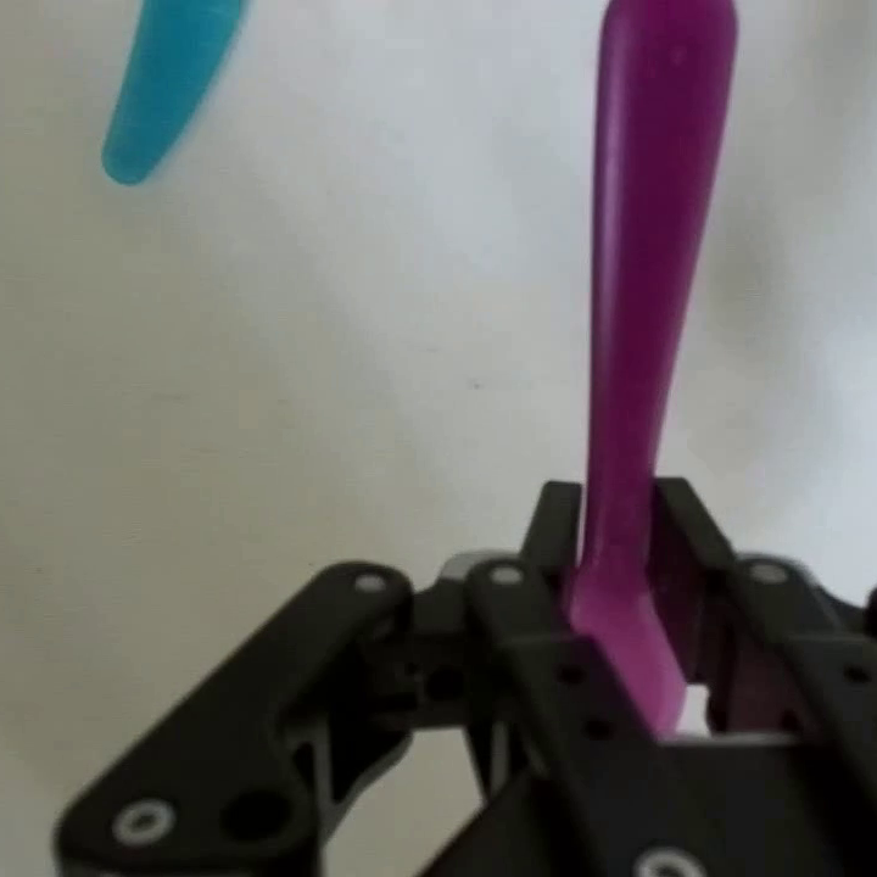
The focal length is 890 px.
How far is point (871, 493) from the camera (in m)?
0.260
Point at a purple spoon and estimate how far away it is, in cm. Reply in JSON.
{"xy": [659, 194], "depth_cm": 12.5}
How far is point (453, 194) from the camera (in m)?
0.230
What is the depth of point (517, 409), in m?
0.254
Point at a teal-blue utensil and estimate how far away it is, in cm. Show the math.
Pixel: (167, 91)
Endpoints: (123, 76), (205, 97)
Apparent span = √((205 - 123)² + (97 - 76)²) = 85 px
Actual span ≈ 2.0 cm
Depth = focal length × actual span / apparent span = 890 × 2.0 / 85 = 20.9 cm
